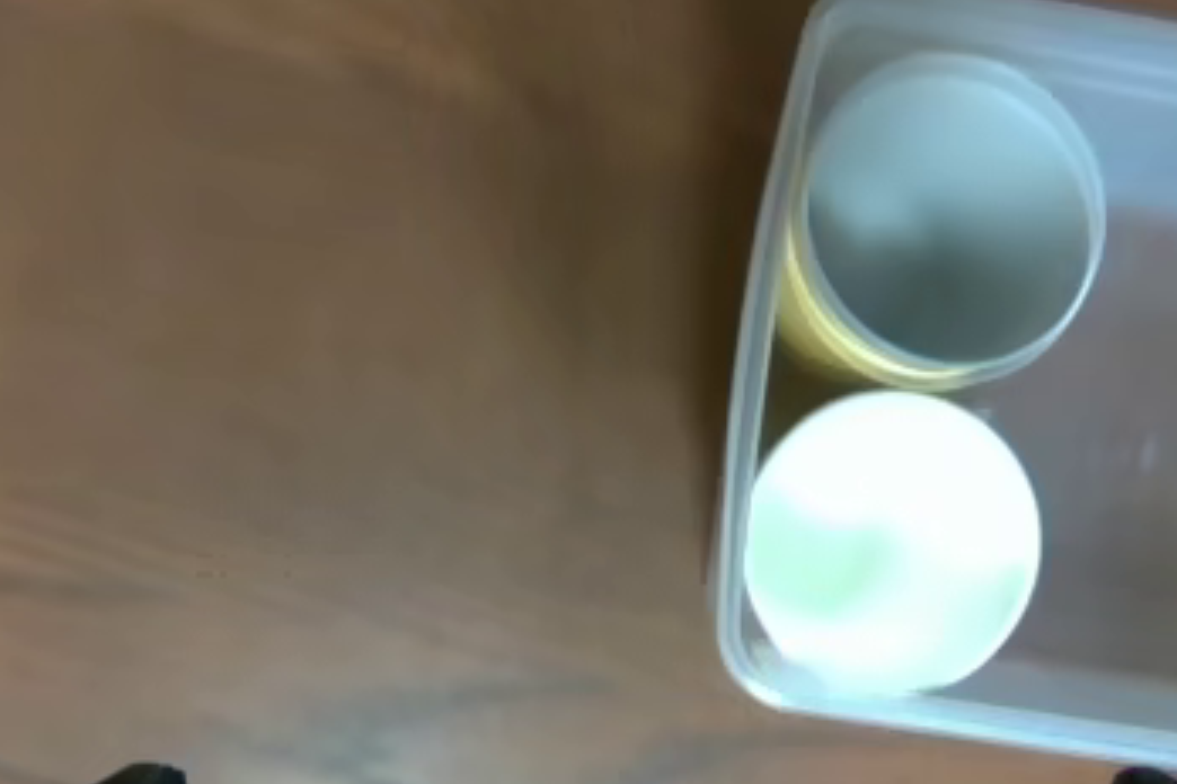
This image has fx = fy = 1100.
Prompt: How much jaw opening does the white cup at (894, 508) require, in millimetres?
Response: 74 mm

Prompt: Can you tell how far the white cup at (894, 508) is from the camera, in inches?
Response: 12.1 in

